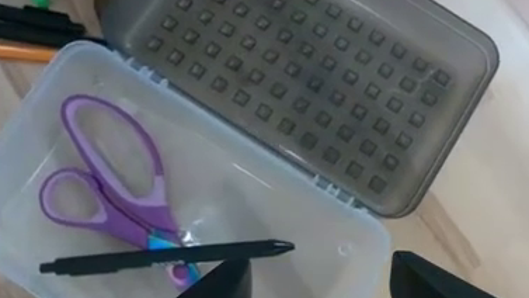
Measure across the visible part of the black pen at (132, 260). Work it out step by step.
Physical size ~ 15.2 cm
Edges: (39, 269), (293, 245)
Apparent size = sqrt((293 - 39)**2 + (269 - 245)**2) = 255 px
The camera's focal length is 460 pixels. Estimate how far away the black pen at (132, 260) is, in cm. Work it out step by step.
Distance from the camera = focal length * physical size / apparent size = 460 * 15.2 / 255 = 27.4 cm
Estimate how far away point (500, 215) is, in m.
0.294
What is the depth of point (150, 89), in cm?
28.8
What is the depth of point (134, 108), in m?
0.287
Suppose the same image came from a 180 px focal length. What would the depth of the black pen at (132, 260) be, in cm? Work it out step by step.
Distance from the camera = focal length * physical size / apparent size = 180 * 15.2 / 255 = 10.7 cm
